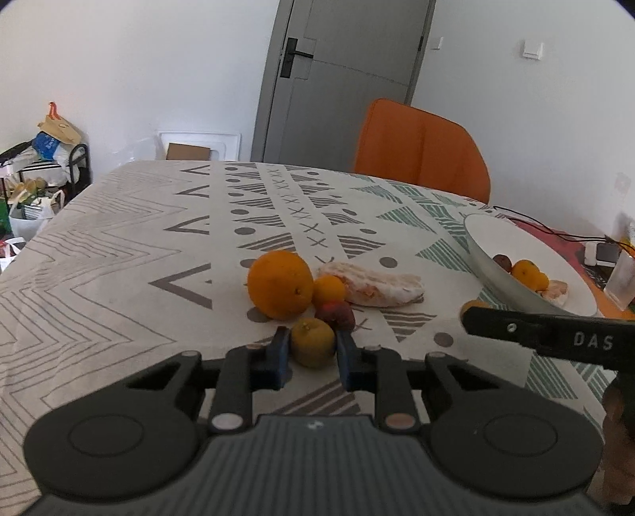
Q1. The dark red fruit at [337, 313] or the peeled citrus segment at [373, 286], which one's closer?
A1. dark red fruit

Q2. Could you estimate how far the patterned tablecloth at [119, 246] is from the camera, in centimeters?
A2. 20.6

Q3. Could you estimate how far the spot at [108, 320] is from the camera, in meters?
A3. 0.146

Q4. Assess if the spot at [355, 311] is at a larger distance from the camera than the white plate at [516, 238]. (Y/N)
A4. N.

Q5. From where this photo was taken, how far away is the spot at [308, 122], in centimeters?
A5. 150.7

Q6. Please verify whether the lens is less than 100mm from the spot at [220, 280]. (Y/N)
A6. N.

